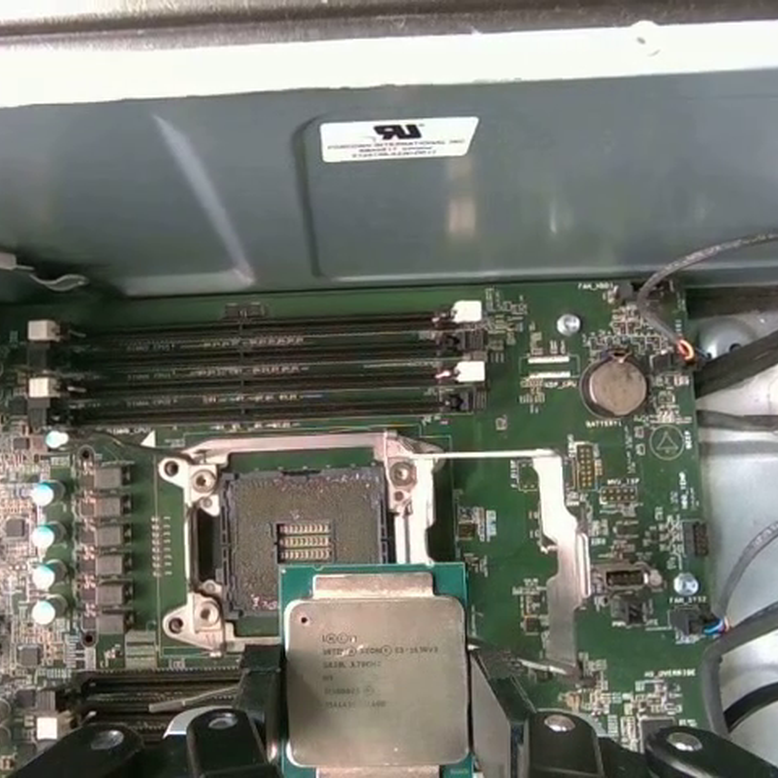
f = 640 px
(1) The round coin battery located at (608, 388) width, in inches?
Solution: around 1 in
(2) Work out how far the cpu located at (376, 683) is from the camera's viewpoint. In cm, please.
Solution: around 14 cm
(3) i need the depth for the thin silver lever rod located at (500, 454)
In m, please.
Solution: around 0.23 m
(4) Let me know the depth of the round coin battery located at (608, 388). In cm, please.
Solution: around 23 cm
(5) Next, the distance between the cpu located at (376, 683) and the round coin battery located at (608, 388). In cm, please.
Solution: around 14 cm
